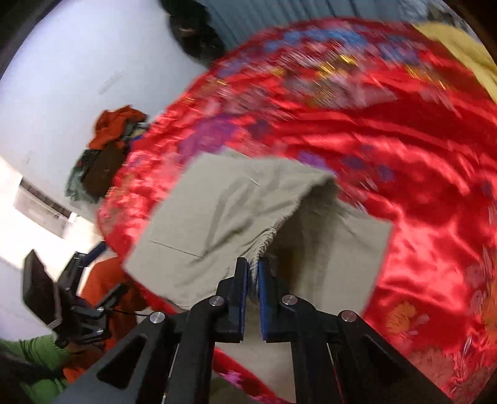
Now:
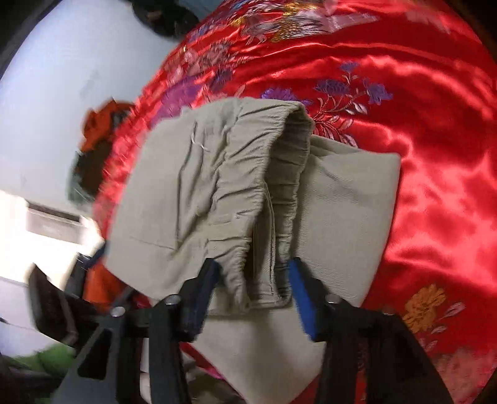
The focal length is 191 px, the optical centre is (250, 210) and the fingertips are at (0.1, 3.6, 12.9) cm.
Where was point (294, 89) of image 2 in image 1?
[325, 158]
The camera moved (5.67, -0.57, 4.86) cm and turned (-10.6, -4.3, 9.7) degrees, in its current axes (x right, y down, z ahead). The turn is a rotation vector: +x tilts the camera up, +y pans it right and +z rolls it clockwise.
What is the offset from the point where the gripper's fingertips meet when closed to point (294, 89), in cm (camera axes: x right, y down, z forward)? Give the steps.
Match in image 1: (325, 158)
Lens distortion: large, but it mostly cancels out here
Without the rotation = (325, 158) rotated by (10.6, 4.3, -9.7) degrees = (335, 100)
Disparity in x = 335 - 294 = 41 px
Pixels from centre = 335 - 250 = 85 px
Depth = (focal length · move right - pixels from centre · move ahead) / disparity = (191 · 5.67 - 85 · 4.86) / 41 = (1082.97 - 413.1) / 41 = 669.87 / 41 = 16.3 cm
Right of the camera ≈ 4.6 cm
Down from the camera ≈ -12.5 cm
Offset = (right, down, depth) - fingertips = (4.6, -12.5, 16.3) - (0.1, 3.6, 12.9) = (4.5, -16.1, 3.4) cm
Between the fingers? no
